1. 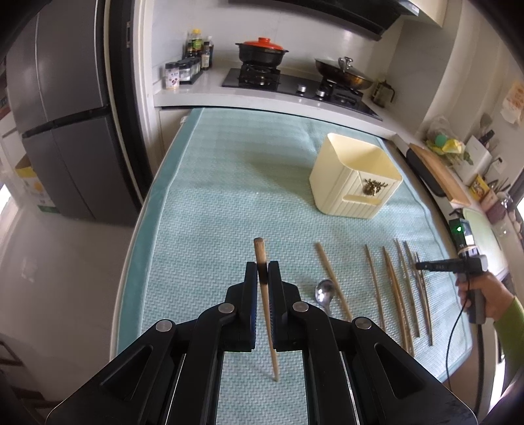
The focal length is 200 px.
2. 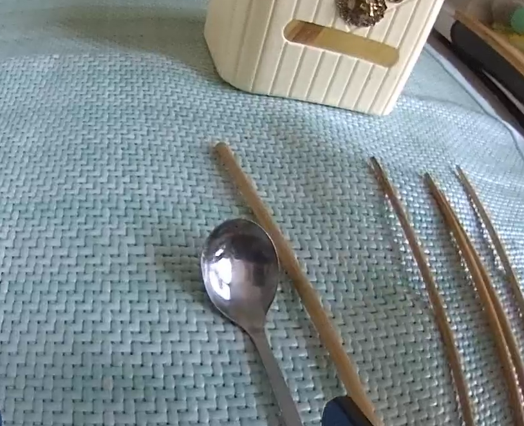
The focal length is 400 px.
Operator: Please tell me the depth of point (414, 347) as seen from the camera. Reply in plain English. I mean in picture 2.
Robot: The distance from the camera to point (414, 347) is 18.4 cm.
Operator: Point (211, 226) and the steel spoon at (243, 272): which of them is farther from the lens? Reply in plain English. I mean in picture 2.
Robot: Comparing point (211, 226) with the steel spoon at (243, 272), the object at greater depth is point (211, 226).
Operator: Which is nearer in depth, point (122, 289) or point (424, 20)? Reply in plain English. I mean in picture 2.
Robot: Looking at point (122, 289) and point (424, 20), what sits nearer the lens is point (122, 289).
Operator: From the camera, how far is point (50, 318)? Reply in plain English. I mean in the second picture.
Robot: Along the camera's viewing axis, point (50, 318) is 14.2 cm out.
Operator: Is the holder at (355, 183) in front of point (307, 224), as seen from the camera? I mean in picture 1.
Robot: yep
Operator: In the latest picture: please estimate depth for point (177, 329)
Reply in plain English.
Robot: The image puts point (177, 329) at a depth of 15.7 cm.
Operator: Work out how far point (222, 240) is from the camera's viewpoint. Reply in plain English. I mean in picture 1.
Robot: The depth of point (222, 240) is 34.1 cm.
